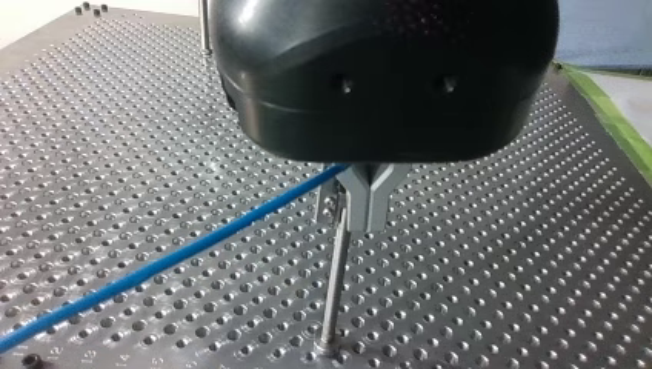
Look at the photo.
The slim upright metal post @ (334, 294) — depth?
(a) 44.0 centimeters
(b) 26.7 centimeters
b
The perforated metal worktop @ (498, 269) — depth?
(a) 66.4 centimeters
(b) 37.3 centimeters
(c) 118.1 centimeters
b
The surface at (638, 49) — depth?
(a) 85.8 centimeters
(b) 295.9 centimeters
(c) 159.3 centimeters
a
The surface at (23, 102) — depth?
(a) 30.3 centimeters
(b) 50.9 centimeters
b
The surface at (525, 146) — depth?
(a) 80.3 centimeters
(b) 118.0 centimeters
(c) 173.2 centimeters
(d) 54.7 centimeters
d
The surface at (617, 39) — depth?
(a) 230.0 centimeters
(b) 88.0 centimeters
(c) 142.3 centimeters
b
